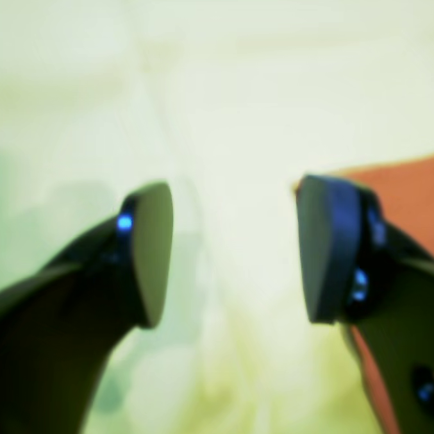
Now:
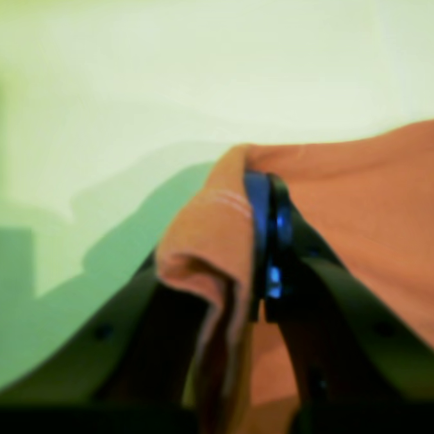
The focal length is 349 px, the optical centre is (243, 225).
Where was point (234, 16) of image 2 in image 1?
[325, 52]
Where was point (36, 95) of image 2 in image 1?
[235, 92]
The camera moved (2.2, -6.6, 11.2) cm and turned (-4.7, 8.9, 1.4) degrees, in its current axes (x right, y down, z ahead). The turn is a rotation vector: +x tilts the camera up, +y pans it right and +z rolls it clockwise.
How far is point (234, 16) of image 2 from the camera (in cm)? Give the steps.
Same point in image 1: (325, 52)
Lens distortion: small
Corrected for the turn = (325, 52) rotated by (4.7, -8.9, -1.4) degrees = (267, 18)
Parallax in x = 267 - 234 = 33 px
Pixels from centre = 267 - 243 = 24 px
Depth = (focal length · move right - pixels from centre · move ahead) / parallax = (349 · 2.2 - 24 · 11.2) / 33 = (767.8 - 268.8) / 33 = 499 / 33 = 15.1 cm
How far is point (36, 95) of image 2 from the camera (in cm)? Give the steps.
Same point in image 1: (235, 92)
Lens distortion: small
Corrected for the turn = (235, 92) rotated by (4.7, -8.9, -1.4) degrees = (175, 56)
Parallax in x = 175 - 36 = 139 px
Pixels from centre = 175 - 243 = -68 px
Depth = (focal length · move right - pixels from centre · move ahead) / parallax = (349 · 2.2 - (-68) · 11.2) / 139 = (767.8 - (-761.6)) / 139 = 1529.4 / 139 = 11.0 cm
